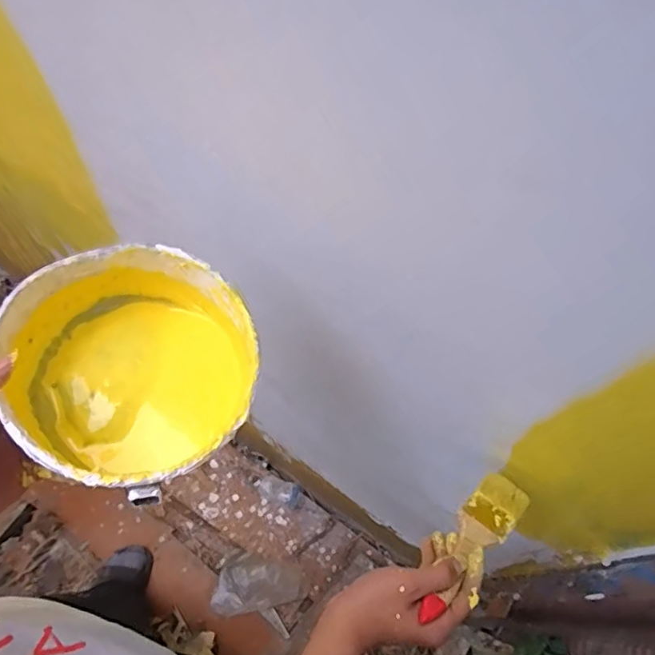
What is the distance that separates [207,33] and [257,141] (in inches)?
5.84

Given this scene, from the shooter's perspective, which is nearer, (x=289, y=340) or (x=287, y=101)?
(x=287, y=101)

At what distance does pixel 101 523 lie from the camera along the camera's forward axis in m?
1.241

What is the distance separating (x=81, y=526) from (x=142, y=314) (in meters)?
0.973

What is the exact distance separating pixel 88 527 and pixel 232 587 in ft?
1.191

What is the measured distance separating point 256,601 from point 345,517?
10.81 inches

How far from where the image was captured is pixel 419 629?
417 millimetres

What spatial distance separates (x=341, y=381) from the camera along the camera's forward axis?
3.319ft

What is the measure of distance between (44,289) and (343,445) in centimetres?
71.7

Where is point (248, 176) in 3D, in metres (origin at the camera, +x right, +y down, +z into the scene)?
(-0.111, -0.207, 0.796)

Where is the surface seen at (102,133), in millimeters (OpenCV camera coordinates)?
(-271, -231, 685)

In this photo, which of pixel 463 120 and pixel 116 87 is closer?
pixel 116 87

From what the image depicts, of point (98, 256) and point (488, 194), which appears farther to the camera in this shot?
point (488, 194)

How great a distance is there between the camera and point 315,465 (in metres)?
1.077

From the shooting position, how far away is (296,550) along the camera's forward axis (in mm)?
1242

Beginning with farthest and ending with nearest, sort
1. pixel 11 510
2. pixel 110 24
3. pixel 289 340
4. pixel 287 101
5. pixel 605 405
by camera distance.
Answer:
pixel 11 510 > pixel 289 340 > pixel 287 101 > pixel 110 24 > pixel 605 405

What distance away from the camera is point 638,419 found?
41.4cm

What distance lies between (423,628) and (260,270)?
61.6 cm

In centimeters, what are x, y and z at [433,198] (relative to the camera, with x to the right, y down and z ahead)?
(14.7, -17.9, 82.5)

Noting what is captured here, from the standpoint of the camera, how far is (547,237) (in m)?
0.814

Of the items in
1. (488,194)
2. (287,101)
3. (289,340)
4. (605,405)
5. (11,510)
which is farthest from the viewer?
(11,510)

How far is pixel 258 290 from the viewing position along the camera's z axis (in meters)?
0.937

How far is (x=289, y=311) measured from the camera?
96.8 cm
